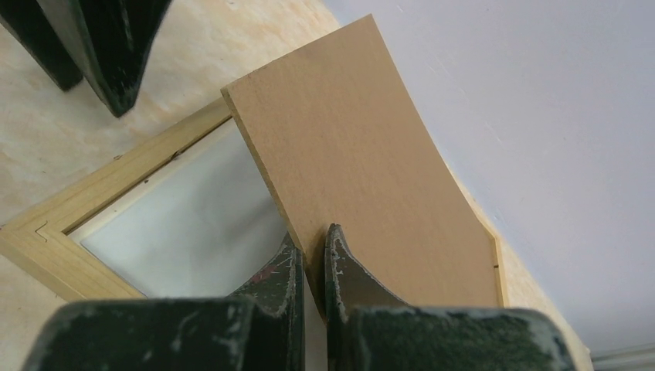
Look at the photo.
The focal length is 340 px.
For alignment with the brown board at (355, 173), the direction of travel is right.
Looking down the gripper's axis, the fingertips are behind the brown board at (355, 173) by 0.053 meters.
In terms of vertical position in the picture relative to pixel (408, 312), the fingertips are further up.
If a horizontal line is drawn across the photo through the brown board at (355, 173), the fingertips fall below it.
